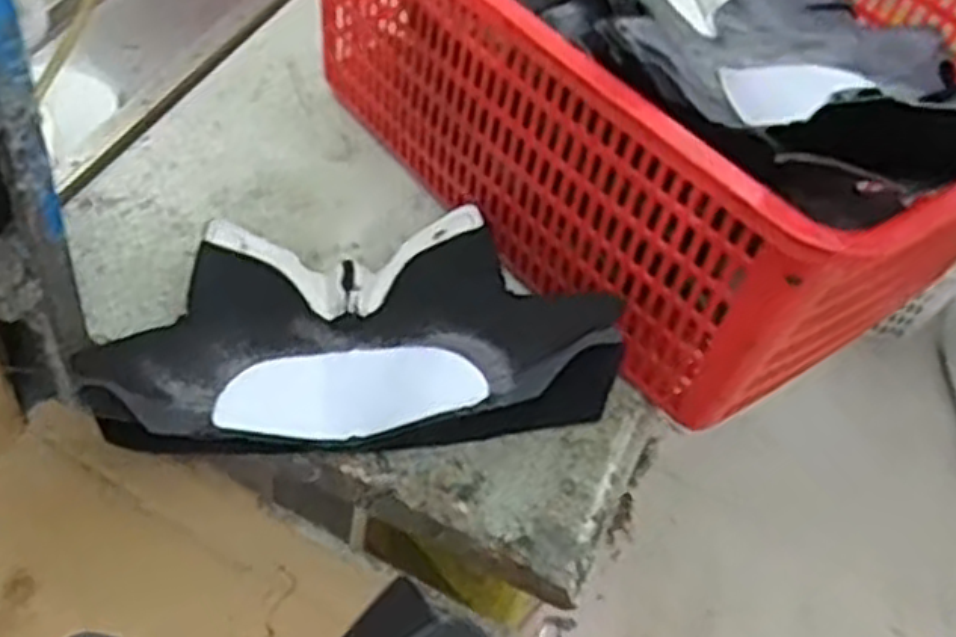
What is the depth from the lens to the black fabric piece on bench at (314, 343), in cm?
74.6
